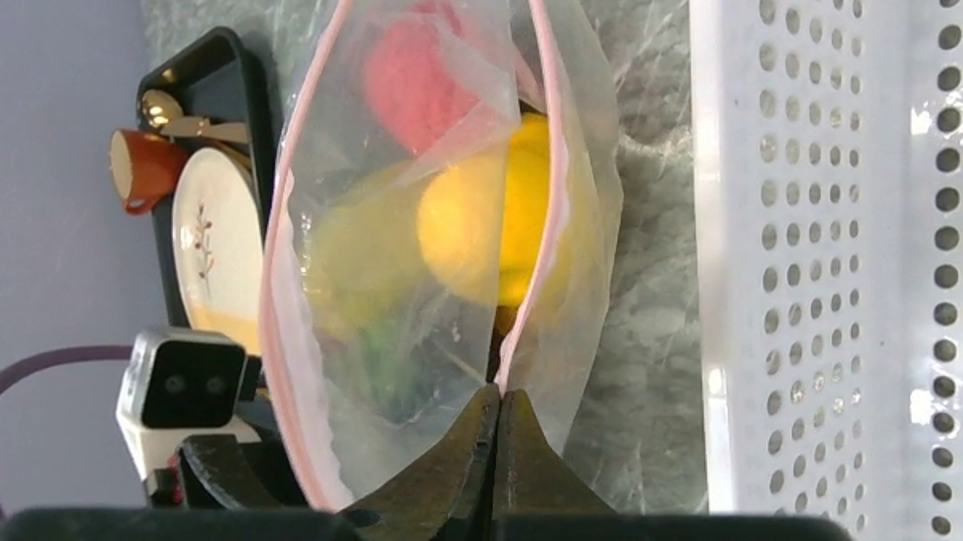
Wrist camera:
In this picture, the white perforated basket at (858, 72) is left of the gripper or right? right
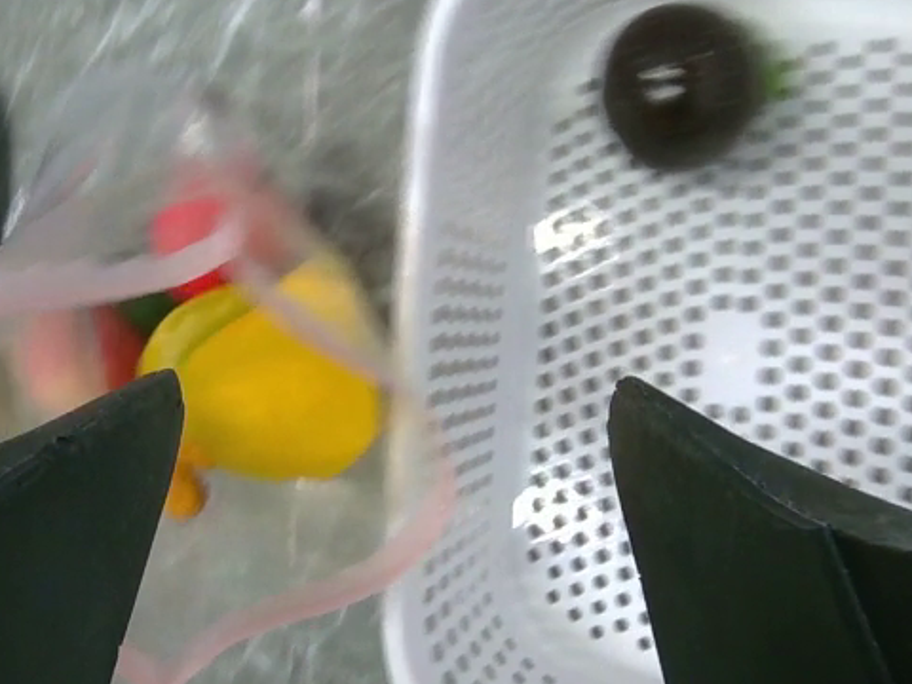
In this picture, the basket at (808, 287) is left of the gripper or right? right
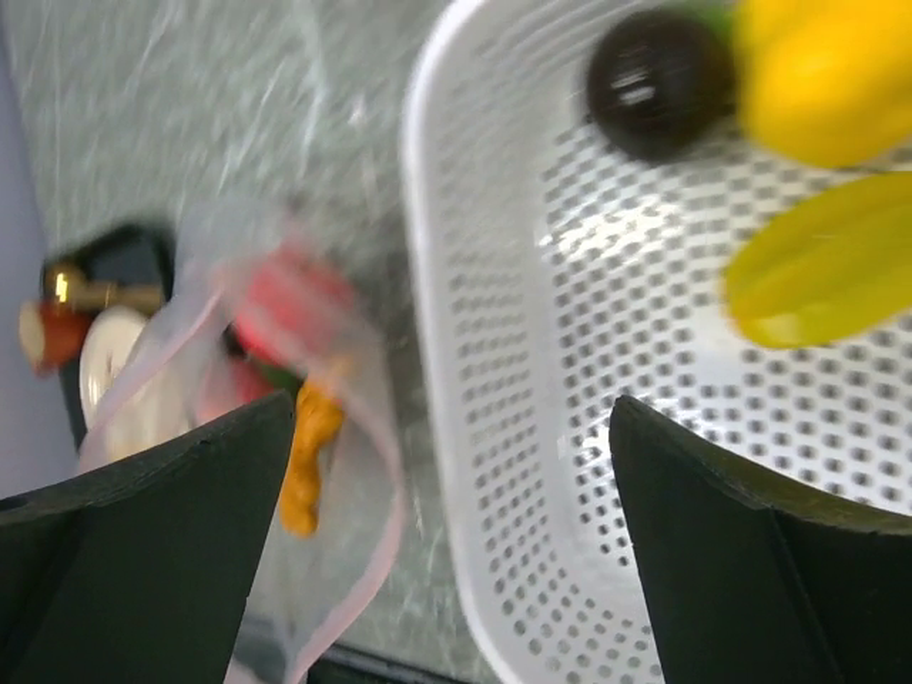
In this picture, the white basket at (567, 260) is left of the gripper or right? right
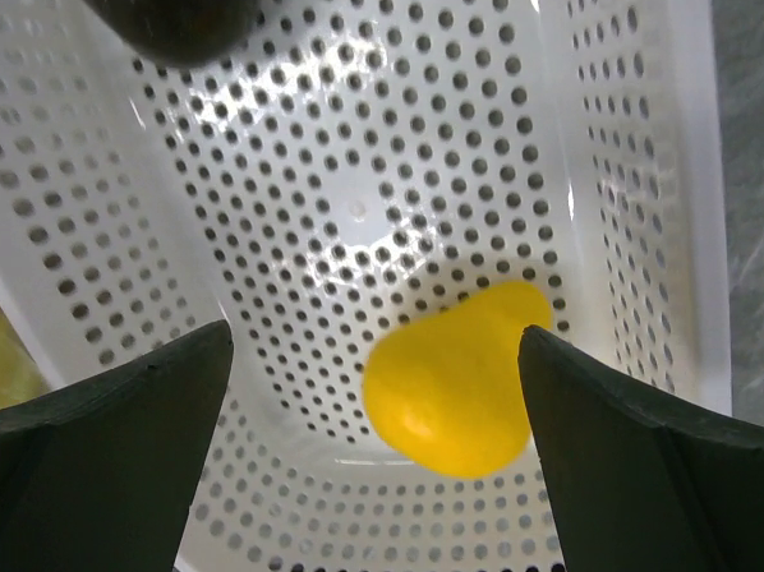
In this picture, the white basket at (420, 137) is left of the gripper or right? right
